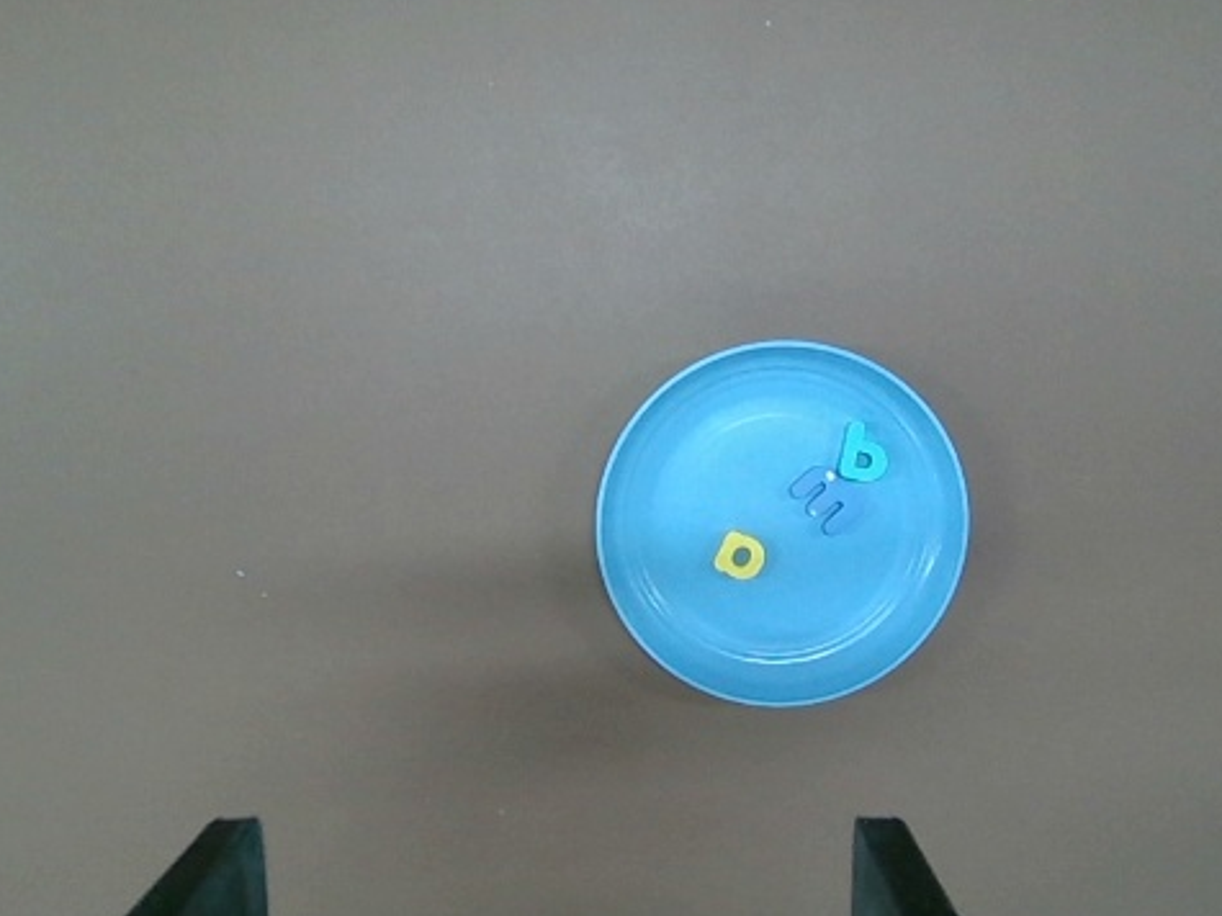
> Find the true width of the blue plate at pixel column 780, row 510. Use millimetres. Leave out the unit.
195
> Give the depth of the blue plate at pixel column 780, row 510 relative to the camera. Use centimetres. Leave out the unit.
54.3
